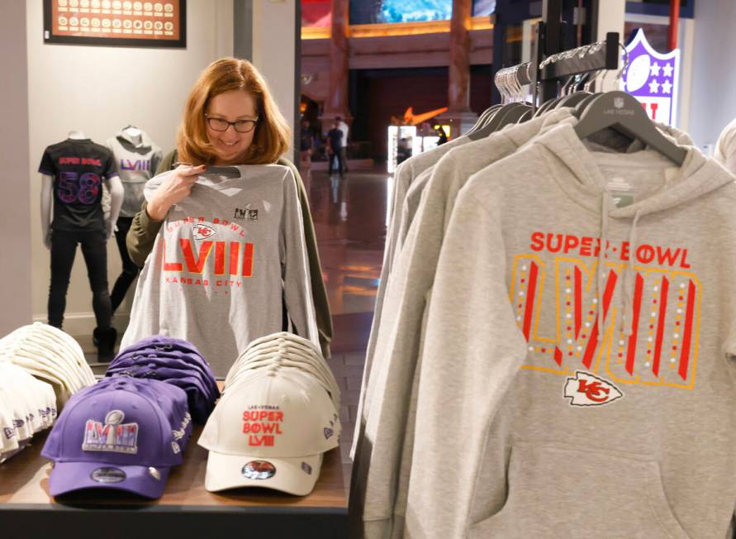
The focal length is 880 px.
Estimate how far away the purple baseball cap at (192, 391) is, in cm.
153.4
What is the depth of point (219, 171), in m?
2.40
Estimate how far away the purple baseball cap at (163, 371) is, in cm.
156.8
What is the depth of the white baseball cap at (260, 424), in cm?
131.4
